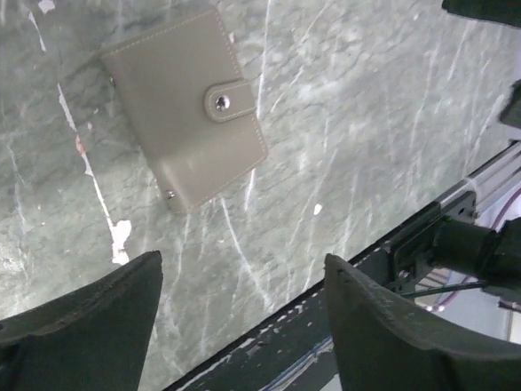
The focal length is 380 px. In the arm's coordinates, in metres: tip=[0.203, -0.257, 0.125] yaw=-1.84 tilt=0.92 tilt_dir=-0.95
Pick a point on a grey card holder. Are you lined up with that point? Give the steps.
Grey card holder: pixel (181, 84)
Going straight down, the gripper lands at: (128, 211)
Error right in the image ≈ 0.030 m
Error up in the image ≈ 0.076 m
Image right, in the arm's axes = (cos(yaw), sin(yaw)) = (cos(-1.84), sin(-1.84)) = (-0.266, -0.964)
Image up, in the arm's axes = (-sin(yaw), cos(yaw)) = (0.964, -0.266)
Move = error right · image right + error up · image up = 0.030 · (-0.266, -0.964) + 0.076 · (0.964, -0.266) = (0.065, -0.049) m
New position = tip + move = (0.203, -0.257) + (0.065, -0.049) = (0.268, -0.306) m
Length of the move = √(0.065² + (-0.049)²) = 0.081 m
Lined up (within 0.02 m)? 0.081 ≥ 0.02, so no
